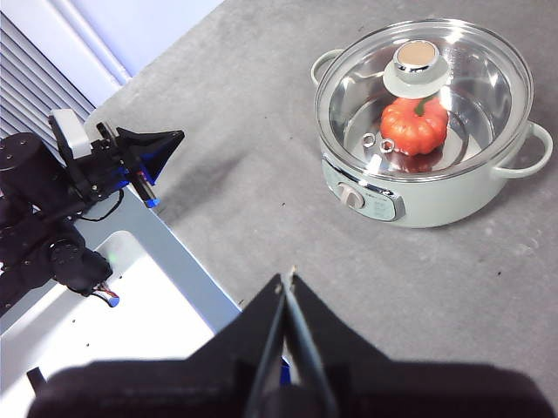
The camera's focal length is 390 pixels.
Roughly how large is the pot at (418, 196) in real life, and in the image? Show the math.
Physical span ~ 26.2 cm
Opposite edges: (395, 24), (458, 220)
Span in pixels = sqrt((458 - 395)**2 + (220 - 24)**2) = 206 px
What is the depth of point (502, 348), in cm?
43.6
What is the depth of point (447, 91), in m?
0.524
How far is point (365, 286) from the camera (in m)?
0.506
